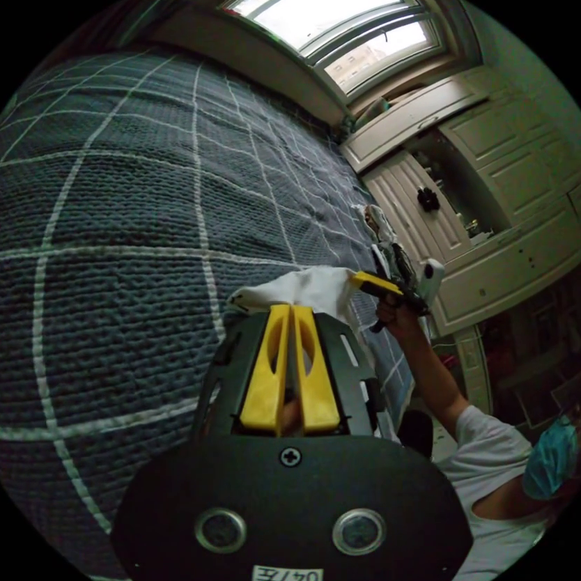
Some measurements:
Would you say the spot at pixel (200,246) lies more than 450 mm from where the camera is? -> No.
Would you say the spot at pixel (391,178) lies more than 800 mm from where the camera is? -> Yes.
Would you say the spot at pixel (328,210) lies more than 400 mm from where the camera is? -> Yes.
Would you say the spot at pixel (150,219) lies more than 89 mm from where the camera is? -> Yes.
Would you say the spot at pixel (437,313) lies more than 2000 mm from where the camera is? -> No.
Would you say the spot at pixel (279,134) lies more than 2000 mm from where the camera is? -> No.
